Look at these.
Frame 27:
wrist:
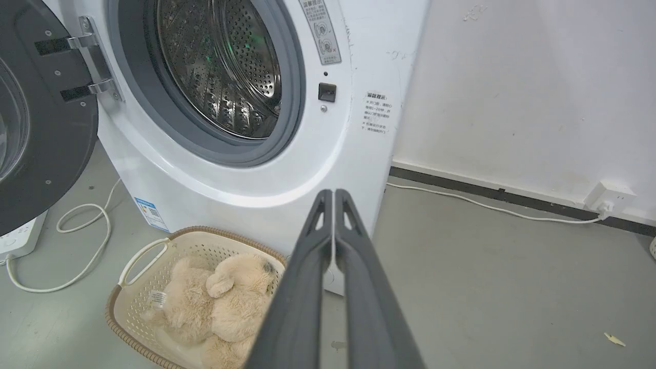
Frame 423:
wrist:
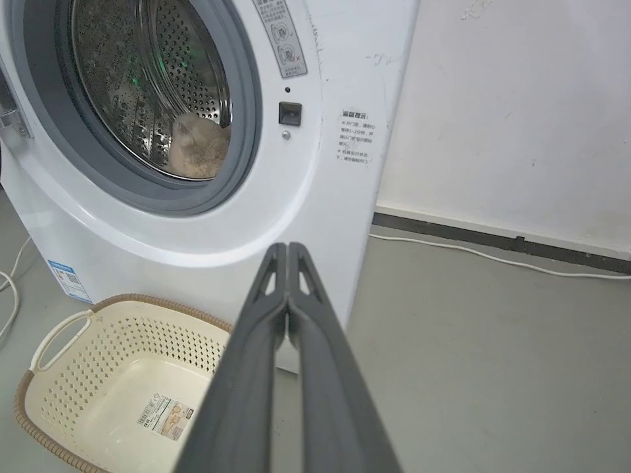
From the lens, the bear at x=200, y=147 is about fifty-four centimetres away.
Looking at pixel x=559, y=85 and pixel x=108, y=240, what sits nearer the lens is pixel x=108, y=240.
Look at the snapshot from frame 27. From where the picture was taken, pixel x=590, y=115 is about sixty-five centimetres away.
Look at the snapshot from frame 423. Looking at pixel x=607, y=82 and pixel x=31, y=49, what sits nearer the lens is pixel x=31, y=49.
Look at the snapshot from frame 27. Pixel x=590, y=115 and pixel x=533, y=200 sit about thirty centimetres from each other.
